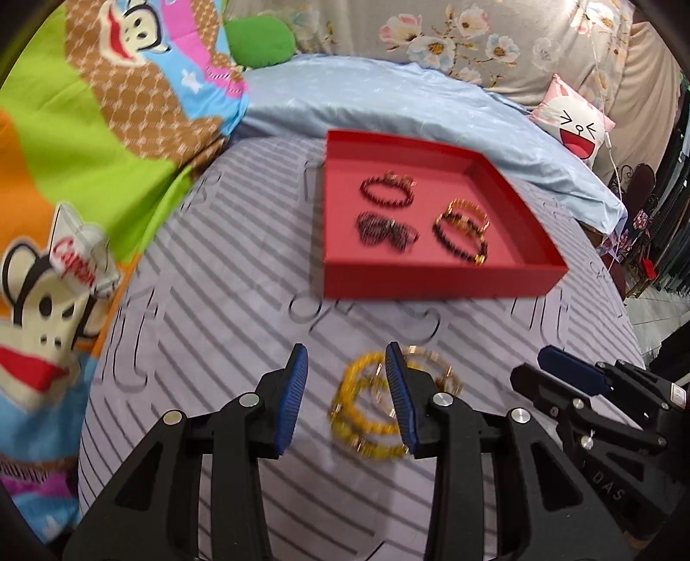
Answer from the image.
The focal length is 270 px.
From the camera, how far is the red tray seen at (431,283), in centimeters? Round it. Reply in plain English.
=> From where the picture was taken, the red tray seen at (431,283) is about 20 centimeters away.
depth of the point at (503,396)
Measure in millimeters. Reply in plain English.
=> Relative to the camera, the point at (503,396) sits at a depth of 172 millimeters.
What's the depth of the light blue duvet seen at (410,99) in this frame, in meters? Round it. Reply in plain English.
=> Along the camera's viewing axis, the light blue duvet seen at (410,99) is 0.53 meters out.
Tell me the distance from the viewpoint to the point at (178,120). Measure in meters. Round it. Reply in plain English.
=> The point at (178,120) has a depth from the camera of 0.31 meters.
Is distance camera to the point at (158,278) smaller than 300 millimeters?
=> Yes.
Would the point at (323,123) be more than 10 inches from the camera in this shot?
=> Yes.
